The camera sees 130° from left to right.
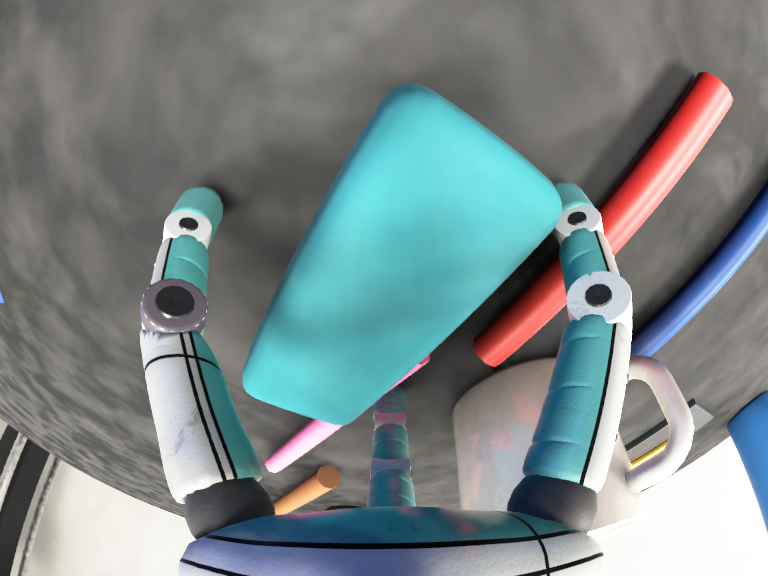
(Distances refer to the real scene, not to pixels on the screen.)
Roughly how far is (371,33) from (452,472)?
29.2cm

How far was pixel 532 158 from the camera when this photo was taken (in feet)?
0.31

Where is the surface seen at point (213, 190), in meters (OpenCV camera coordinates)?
(-0.054, -0.031, 0.095)

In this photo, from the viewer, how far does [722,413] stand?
25.2 cm

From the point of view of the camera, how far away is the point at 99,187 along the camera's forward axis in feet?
0.31

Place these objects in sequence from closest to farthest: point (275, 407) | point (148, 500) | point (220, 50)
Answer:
point (220, 50), point (275, 407), point (148, 500)

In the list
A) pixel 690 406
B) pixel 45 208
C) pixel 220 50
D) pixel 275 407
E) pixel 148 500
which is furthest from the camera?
pixel 148 500

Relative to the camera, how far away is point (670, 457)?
0.08m

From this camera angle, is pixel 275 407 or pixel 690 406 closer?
pixel 275 407

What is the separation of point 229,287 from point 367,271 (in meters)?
0.07

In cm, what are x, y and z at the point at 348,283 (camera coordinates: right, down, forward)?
(-0.9, -0.1, 8.2)

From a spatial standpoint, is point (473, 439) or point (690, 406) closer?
point (473, 439)

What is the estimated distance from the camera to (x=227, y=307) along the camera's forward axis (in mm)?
133

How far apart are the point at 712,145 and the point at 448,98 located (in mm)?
111

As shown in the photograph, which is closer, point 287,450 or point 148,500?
point 287,450

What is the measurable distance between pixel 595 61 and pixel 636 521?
190 millimetres

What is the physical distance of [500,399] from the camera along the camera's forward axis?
143mm

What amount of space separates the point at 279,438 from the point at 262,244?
157 millimetres

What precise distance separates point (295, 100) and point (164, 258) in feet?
0.18

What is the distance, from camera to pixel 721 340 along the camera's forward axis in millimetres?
156

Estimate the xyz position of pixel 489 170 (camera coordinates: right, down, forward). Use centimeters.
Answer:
(2.1, -2.4, 6.4)

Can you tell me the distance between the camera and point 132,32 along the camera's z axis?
0.06 metres

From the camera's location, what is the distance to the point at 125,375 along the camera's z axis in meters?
0.17
